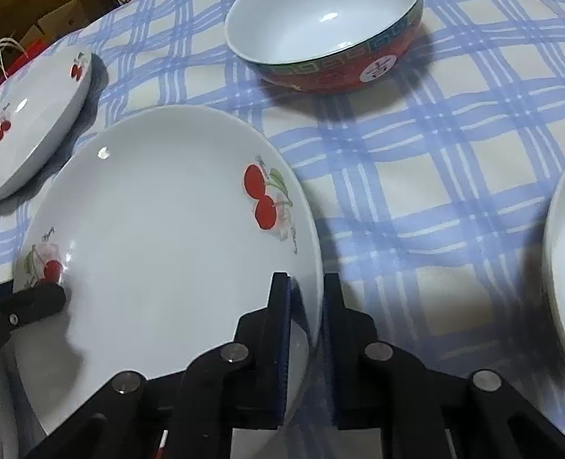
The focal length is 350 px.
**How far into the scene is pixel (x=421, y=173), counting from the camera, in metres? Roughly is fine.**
about 0.15 m

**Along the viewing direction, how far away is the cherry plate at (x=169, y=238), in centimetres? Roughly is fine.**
about 17 cm

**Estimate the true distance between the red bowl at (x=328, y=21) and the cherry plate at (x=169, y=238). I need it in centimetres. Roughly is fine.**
about 16 cm

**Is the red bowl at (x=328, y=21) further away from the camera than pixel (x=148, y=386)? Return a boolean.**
true

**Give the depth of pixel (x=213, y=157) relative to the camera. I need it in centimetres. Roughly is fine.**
about 16 cm

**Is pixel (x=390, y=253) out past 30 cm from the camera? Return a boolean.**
false

